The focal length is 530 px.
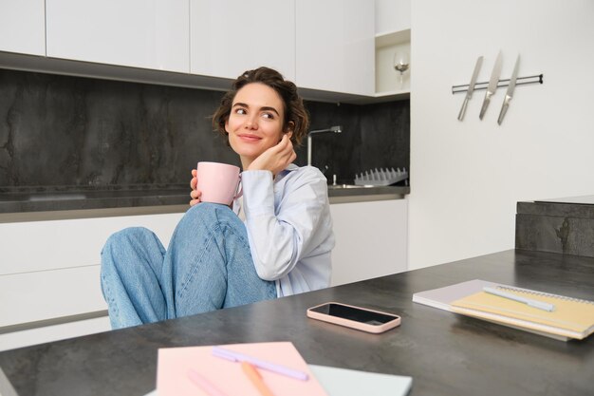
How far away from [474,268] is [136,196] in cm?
126

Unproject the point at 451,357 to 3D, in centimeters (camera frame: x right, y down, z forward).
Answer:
(16, 16, 54)

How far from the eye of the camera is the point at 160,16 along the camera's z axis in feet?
6.89

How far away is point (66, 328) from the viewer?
1.75 m

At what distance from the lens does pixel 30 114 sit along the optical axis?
215 cm

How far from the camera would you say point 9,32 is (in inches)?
70.1

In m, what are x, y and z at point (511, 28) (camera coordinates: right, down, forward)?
(0.96, -0.76, 2.33)

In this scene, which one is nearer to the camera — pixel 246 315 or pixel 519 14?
pixel 246 315

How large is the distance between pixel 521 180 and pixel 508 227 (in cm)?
22

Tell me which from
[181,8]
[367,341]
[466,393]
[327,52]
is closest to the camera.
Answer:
[466,393]

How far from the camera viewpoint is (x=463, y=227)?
257 cm

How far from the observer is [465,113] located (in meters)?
2.53

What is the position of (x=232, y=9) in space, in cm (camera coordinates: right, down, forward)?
(-29, -83, 231)

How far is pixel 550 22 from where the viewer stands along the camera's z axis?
7.27 ft

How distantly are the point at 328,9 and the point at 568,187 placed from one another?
4.70ft

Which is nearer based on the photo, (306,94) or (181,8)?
(181,8)

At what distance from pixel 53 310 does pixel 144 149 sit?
3.17ft

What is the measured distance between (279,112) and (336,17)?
56.8 inches

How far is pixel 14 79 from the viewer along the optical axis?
6.93 feet

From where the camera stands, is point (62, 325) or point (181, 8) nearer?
point (62, 325)

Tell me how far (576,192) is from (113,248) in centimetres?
190

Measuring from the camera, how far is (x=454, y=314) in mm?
698

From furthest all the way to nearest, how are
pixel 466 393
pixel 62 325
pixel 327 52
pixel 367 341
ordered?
pixel 327 52 → pixel 62 325 → pixel 367 341 → pixel 466 393
